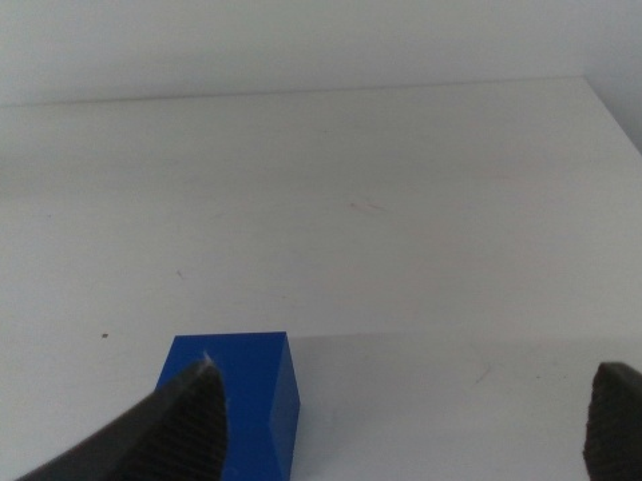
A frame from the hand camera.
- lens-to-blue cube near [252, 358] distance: 26.6 cm
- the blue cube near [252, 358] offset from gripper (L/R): left: 6.2 cm
